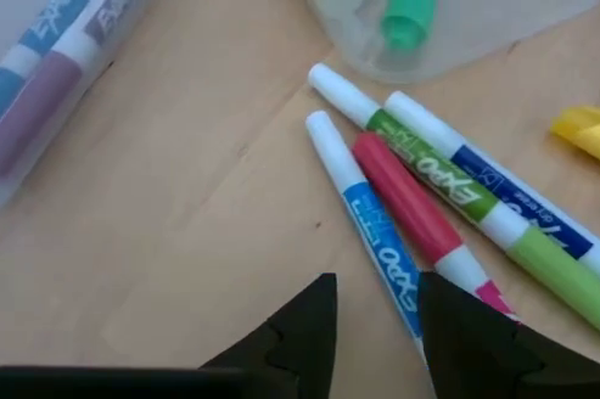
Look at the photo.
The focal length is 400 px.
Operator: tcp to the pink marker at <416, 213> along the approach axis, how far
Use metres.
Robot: Approx. 0.019 m
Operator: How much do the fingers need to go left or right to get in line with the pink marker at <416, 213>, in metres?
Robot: Right: 0.017 m
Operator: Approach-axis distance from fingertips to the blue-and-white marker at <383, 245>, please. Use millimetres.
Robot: Approx. 12 mm
